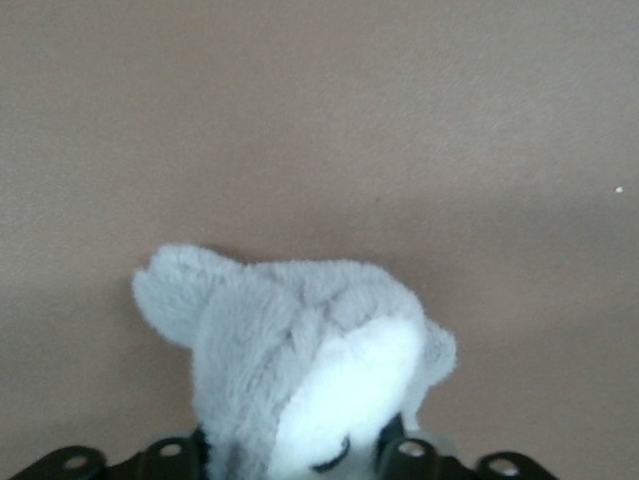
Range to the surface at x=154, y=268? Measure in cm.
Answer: 16.5
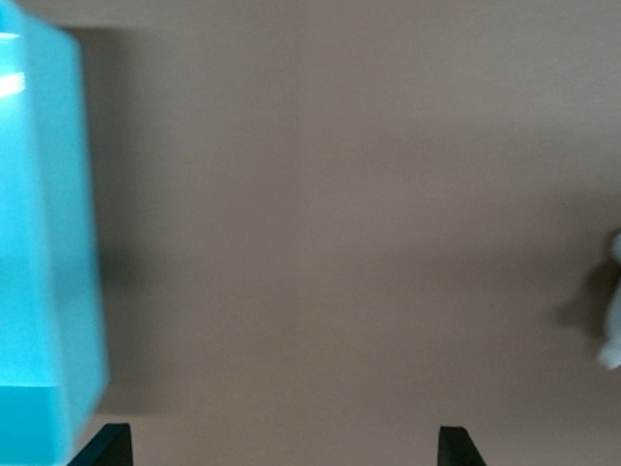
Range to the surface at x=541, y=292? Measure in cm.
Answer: 45.0
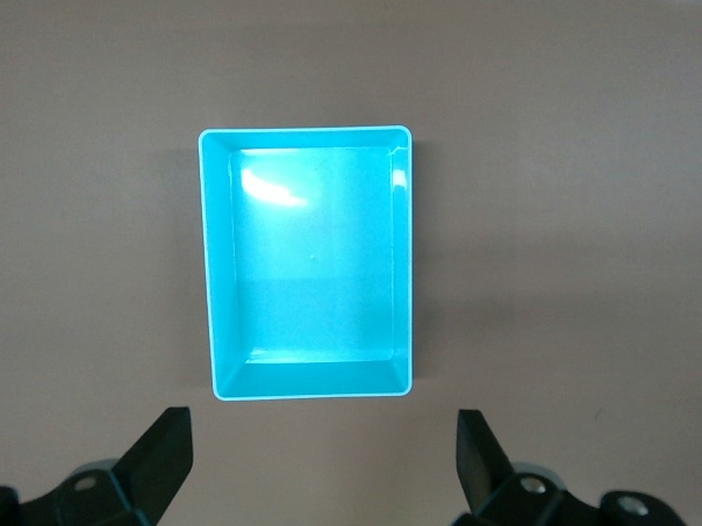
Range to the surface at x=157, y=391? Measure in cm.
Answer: 64.3
